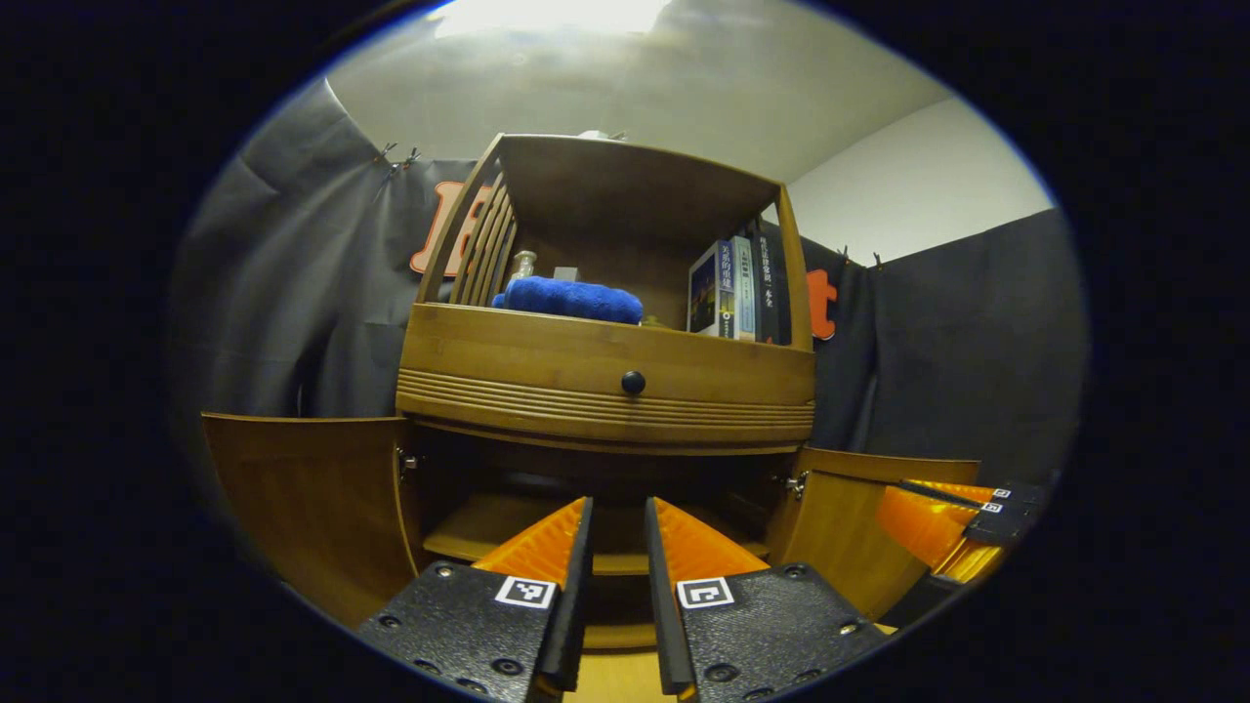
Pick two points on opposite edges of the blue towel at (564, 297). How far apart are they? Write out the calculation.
Real size ≈ 17.3 cm
Opposite edges: (505, 290), (642, 307)
Size in the image = sqrt((642 - 505)^2 + (307 - 290)^2) = 138 px
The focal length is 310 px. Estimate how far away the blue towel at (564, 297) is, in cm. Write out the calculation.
Depth = focal length * real size / size in the image = 310 * 17.3 / 138 = 38.9 cm
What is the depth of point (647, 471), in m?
0.664
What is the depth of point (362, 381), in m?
0.510
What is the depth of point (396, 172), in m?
0.606
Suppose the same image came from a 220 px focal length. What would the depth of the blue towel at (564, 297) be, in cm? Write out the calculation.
Depth = focal length * real size / size in the image = 220 * 17.3 / 138 = 27.6 cm
